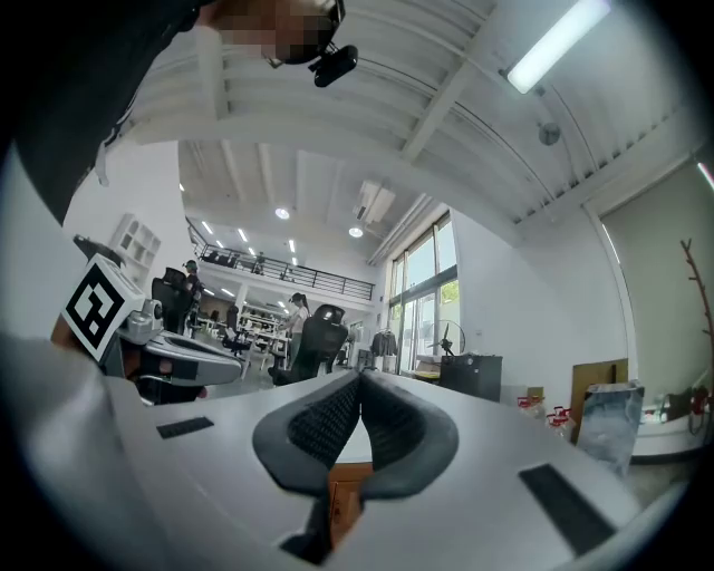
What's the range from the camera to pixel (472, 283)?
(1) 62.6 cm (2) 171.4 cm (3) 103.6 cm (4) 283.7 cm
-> 4
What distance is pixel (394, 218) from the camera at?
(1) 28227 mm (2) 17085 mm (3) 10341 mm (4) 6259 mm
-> 4
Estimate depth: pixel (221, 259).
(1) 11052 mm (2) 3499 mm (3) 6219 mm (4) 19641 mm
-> 3
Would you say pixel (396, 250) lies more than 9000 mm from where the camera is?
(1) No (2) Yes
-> 1
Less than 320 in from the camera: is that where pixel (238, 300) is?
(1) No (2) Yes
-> 2
